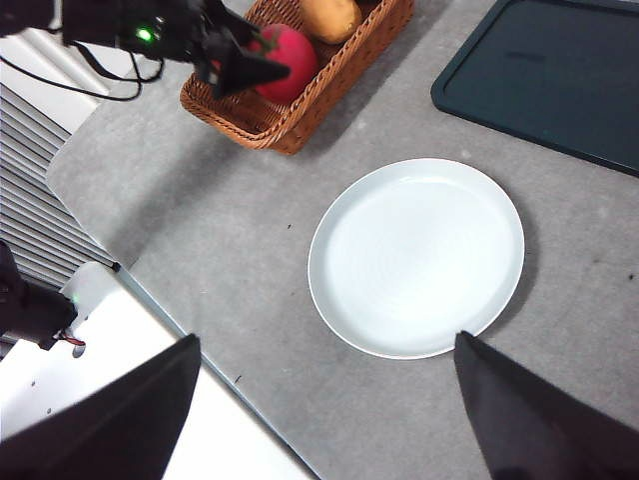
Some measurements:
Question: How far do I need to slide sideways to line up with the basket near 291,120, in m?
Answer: 0.037 metres left.

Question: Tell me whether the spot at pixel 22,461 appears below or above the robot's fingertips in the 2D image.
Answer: Below.

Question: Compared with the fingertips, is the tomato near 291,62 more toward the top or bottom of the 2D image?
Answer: Top.

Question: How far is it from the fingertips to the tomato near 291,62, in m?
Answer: 0.422 metres.

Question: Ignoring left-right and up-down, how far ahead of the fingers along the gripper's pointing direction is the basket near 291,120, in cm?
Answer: 36.3 centimetres.

